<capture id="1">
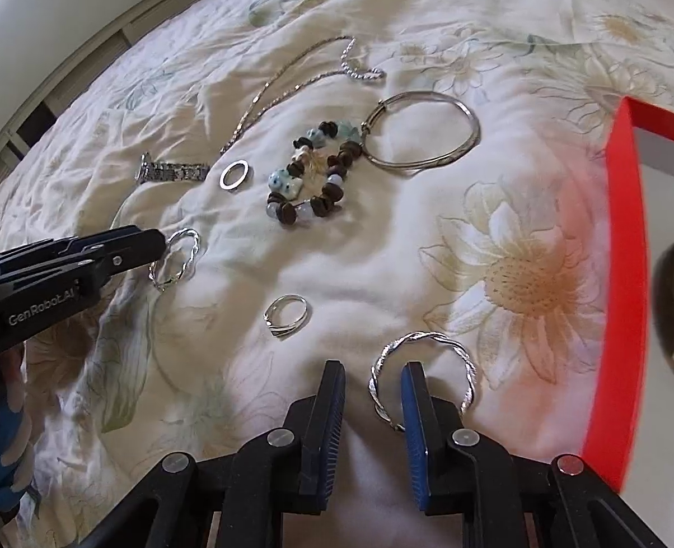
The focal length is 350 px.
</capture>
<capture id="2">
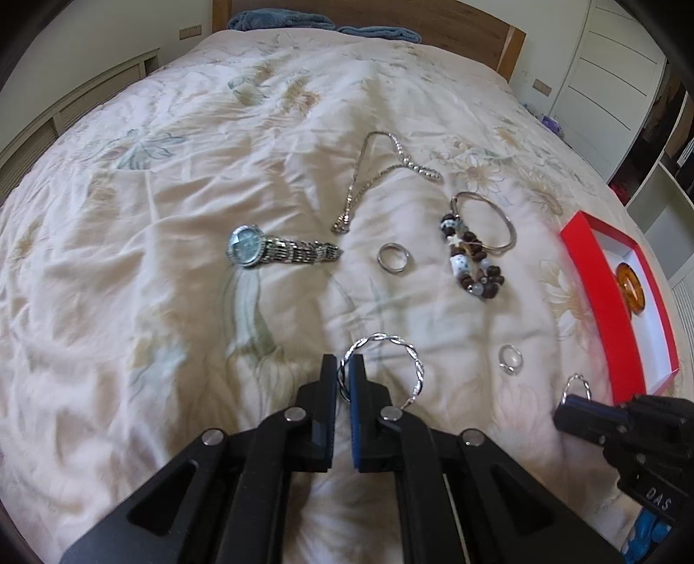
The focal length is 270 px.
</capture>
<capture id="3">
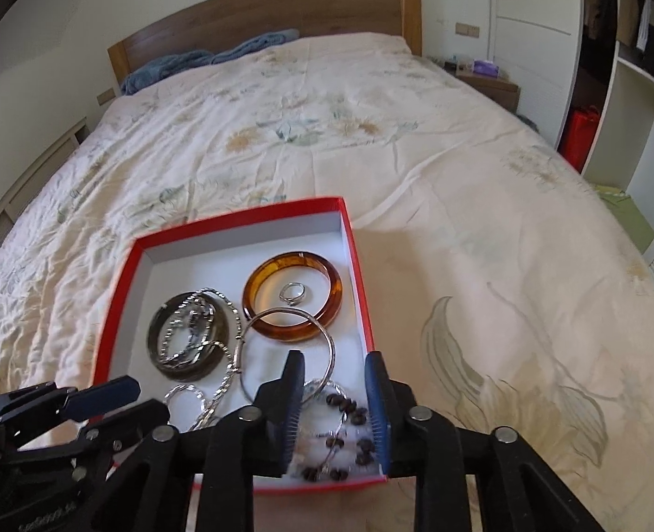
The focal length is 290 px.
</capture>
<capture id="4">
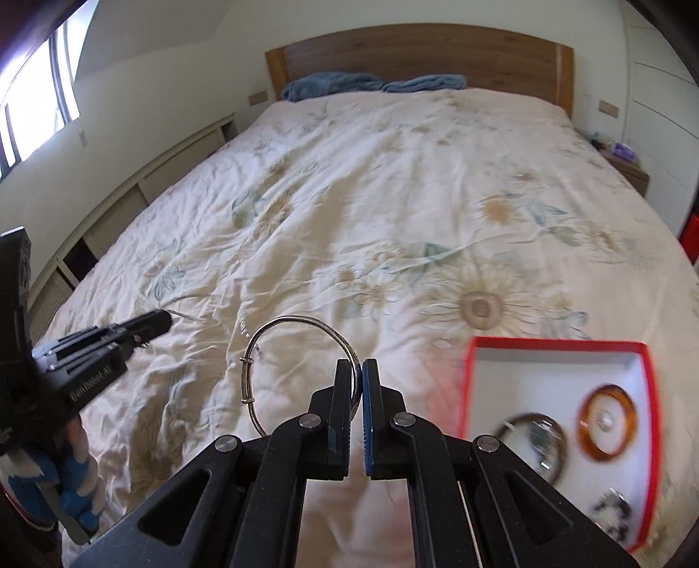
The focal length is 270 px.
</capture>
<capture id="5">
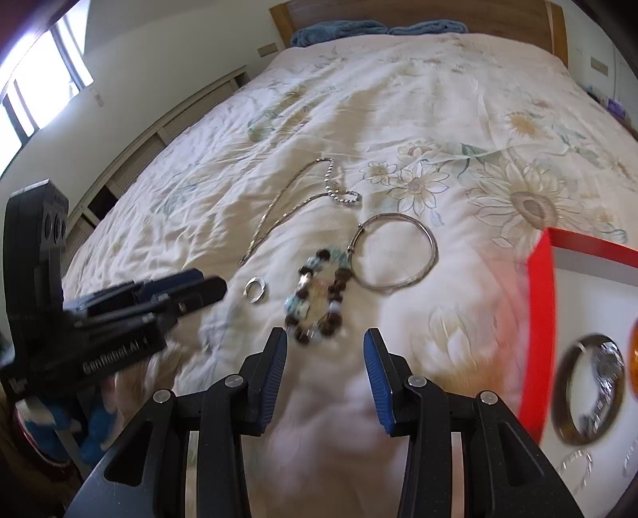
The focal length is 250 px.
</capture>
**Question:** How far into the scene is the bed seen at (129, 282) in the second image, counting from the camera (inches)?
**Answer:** Roughly 4.5 in.

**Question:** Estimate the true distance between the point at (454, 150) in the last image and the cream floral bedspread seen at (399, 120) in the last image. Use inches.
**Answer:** Roughly 4.3 in.

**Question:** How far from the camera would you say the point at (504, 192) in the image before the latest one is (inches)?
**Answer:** Roughly 15.2 in.

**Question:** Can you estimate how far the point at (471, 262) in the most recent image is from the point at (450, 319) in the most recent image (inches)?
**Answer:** Roughly 1.6 in.

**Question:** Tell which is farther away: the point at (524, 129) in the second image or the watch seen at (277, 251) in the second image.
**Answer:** The point at (524, 129) in the second image.

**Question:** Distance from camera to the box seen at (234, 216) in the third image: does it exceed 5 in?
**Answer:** Yes.

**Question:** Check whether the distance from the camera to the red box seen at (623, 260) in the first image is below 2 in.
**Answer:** No.

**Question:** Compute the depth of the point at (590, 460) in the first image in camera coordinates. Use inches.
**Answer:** Roughly 2.9 in.

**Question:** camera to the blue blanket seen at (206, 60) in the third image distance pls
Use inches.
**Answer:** Roughly 41.3 in.

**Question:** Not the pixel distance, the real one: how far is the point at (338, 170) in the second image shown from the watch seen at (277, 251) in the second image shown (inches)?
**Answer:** Roughly 3.5 in.

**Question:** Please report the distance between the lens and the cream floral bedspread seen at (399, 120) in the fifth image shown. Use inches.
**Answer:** Roughly 10.9 in.

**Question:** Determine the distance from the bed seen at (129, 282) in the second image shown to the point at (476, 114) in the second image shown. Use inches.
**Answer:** Roughly 22.5 in.

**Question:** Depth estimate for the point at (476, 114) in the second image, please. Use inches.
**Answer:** Roughly 15.0 in.

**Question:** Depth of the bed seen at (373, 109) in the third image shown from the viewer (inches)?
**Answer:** Roughly 18.2 in.

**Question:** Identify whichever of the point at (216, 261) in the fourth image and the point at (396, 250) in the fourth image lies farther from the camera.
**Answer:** The point at (216, 261) in the fourth image.

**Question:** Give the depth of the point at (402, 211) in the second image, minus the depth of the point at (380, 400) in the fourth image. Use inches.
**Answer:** 3.7 in.

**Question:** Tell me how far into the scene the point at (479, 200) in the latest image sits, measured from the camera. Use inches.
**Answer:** Roughly 6.4 in.

